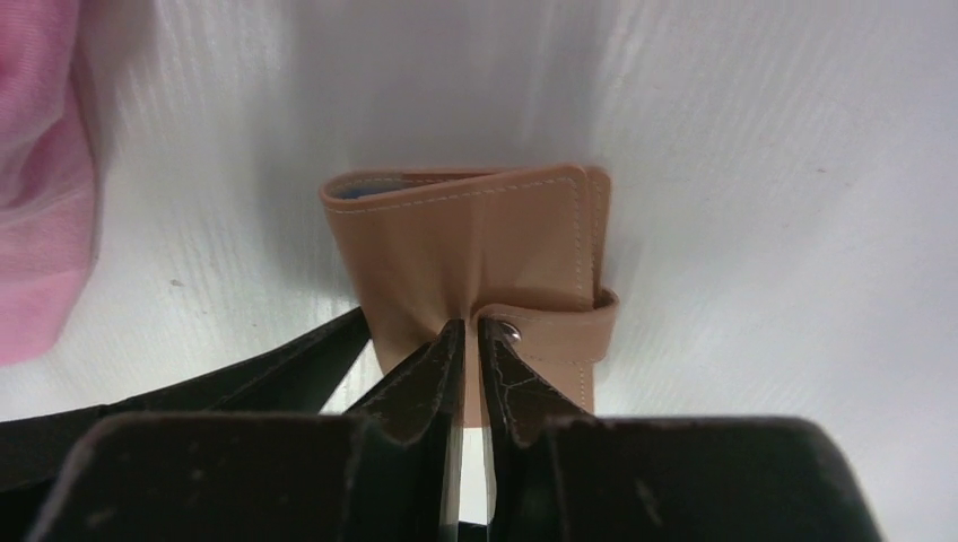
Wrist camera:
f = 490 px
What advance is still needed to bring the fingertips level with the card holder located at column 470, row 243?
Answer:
0.9 cm.
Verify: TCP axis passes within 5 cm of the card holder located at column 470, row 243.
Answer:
Yes.
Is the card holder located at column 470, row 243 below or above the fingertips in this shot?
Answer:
Above.
